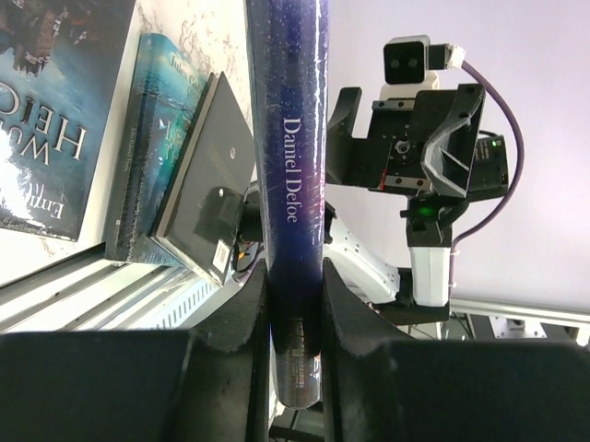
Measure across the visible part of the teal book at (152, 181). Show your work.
Real size ≈ 21.6 cm
Edge pixels: (140, 263), (173, 44)
Size in the image = √((173 − 140)² + (263 − 44)²) = 221 px
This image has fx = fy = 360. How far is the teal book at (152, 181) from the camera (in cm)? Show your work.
Distance from the camera = focal length × real size ÷ size in the image = 360 × 21.6 ÷ 221 = 35.2 cm
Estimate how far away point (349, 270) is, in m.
0.58
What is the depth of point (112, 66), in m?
0.29
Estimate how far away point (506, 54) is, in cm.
68.1
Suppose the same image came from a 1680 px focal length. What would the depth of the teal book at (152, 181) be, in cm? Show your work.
Distance from the camera = focal length × real size ÷ size in the image = 1680 × 21.6 ÷ 221 = 164.2 cm
